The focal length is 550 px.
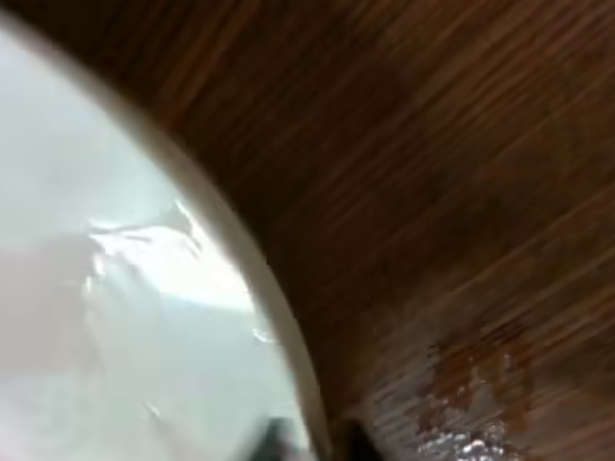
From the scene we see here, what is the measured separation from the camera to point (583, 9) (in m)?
0.088

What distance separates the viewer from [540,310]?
10.2cm

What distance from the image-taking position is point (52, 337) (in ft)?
0.402

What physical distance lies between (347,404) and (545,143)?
0.067 m

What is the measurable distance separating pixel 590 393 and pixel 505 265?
3.1 cm

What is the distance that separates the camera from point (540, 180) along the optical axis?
95 mm

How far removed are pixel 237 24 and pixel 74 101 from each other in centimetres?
3.3

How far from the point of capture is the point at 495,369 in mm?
108

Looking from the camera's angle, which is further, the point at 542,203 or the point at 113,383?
the point at 113,383

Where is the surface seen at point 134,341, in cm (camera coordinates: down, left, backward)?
(2.3, 3.6, -11.4)

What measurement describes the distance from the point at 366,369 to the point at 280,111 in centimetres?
5.6

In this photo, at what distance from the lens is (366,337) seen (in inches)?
4.46

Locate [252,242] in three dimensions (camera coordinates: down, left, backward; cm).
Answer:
(0.2, 1.1, -11.2)

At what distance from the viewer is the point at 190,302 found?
0.106m

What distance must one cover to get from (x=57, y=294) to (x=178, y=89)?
51mm

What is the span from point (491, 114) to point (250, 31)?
4.7cm

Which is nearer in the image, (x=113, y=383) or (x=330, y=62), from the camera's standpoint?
(x=330, y=62)

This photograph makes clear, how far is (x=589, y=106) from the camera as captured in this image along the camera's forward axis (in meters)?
0.090

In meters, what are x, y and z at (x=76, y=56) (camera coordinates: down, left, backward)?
(-0.036, 0.048, -0.114)

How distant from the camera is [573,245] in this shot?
3.80 inches

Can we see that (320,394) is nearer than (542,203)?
No
